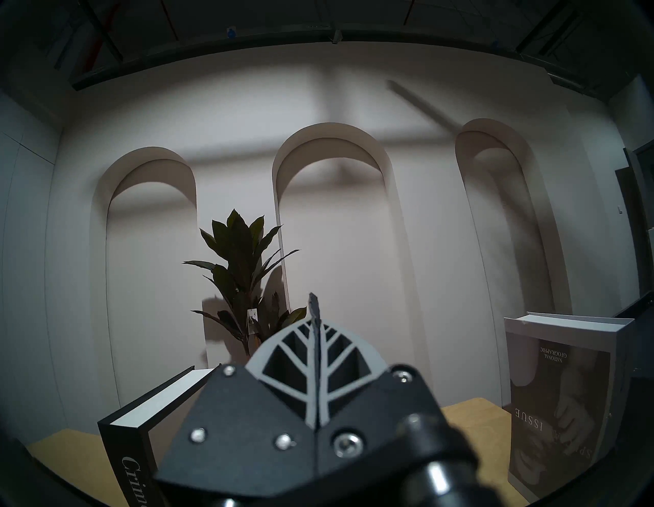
Which one is less deep in the scene, the point at x=496, y=174 or the point at x=142, y=327?
Options: the point at x=142, y=327 | the point at x=496, y=174
the point at x=142, y=327
Can you tell how far the point at x=532, y=114 is from the camera?
Options: 5.80 m | 3.92 m | 1.79 m | 2.65 m
1.79 m
Estimate the camera's range to the point at x=278, y=302.
Options: 2.97 m | 4.28 m | 1.42 m | 2.06 m
1.42 m
